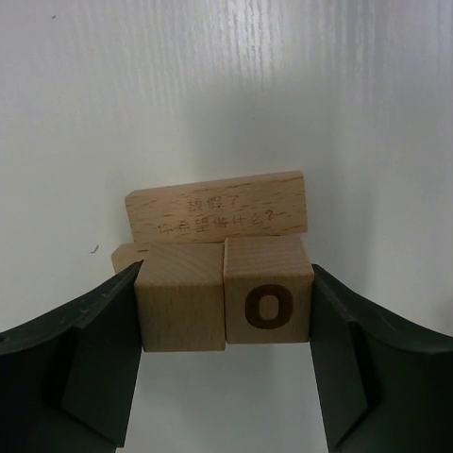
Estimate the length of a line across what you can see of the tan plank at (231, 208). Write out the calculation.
Actual span ≈ 7.3 cm
Endpoints: (131, 221), (305, 200)
Span in pixels = √((305 − 131)² + (221 − 200)²) = 175 px
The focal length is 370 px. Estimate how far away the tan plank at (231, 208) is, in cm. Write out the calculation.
Depth = focal length × actual span ÷ span in pixels = 370 × 7.3 ÷ 175 = 15.4 cm
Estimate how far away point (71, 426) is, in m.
0.080
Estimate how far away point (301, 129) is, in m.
0.155
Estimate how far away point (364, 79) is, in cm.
14.8
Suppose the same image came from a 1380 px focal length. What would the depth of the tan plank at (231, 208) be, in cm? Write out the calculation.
Depth = focal length × actual span ÷ span in pixels = 1380 × 7.3 ÷ 175 = 57.6 cm
